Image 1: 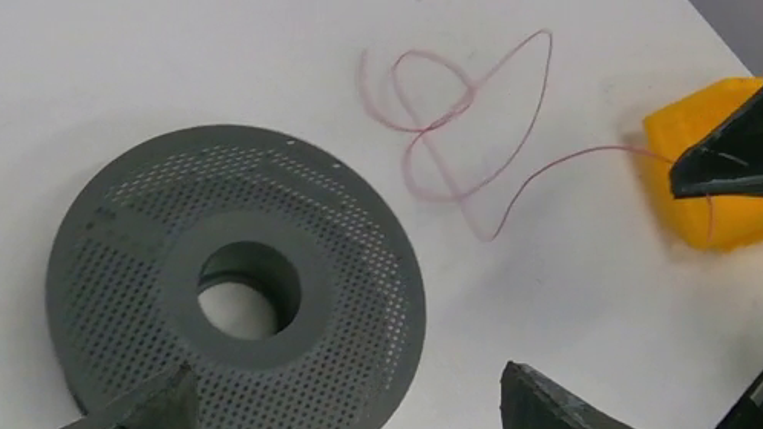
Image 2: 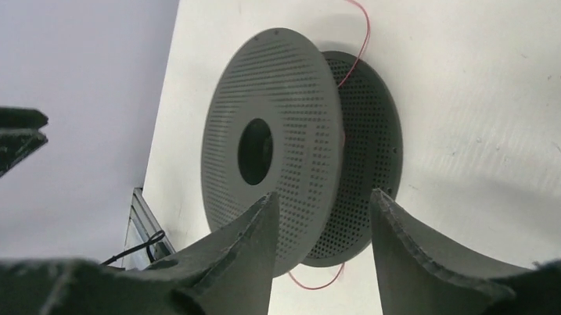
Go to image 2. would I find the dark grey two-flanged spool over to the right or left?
right
